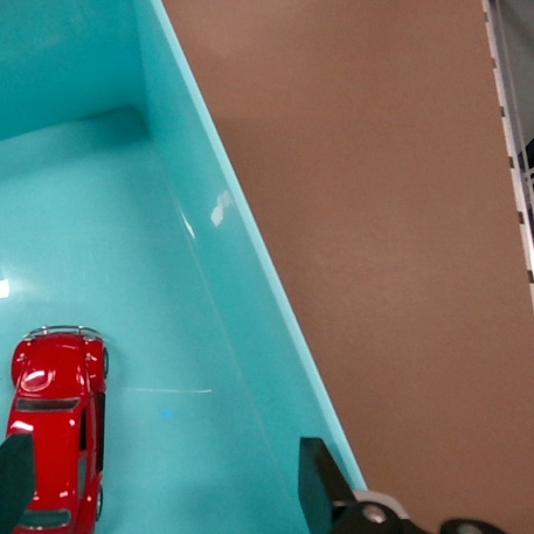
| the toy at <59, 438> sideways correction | 5.4 centimeters to the left. |
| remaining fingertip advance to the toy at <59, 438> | 4.2 centimeters. |
